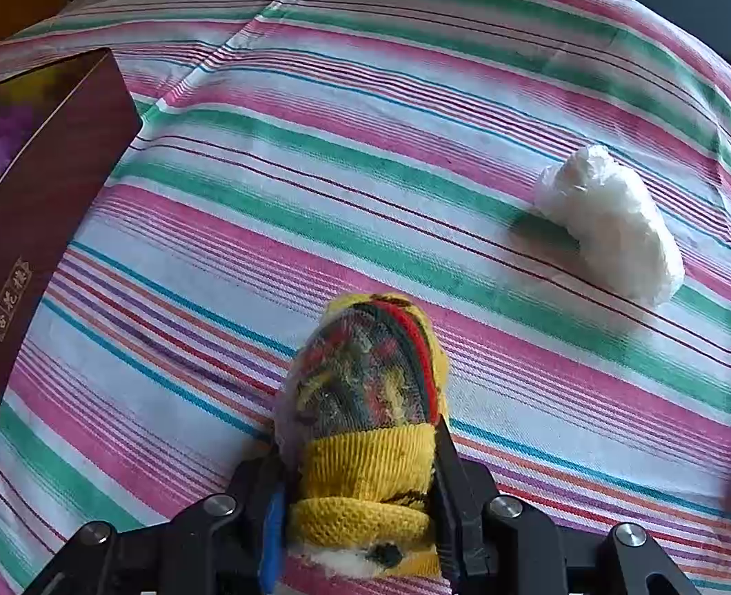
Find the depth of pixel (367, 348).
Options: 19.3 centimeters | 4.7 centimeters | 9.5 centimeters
9.5 centimeters
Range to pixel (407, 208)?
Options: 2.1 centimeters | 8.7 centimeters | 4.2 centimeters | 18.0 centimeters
18.0 centimeters
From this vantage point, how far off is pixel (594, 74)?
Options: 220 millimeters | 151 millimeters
220 millimeters
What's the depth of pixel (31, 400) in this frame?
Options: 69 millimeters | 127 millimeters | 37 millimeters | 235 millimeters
127 millimeters
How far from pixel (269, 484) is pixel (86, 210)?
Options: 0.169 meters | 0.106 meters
0.169 meters
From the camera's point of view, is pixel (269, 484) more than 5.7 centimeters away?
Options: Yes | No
Yes
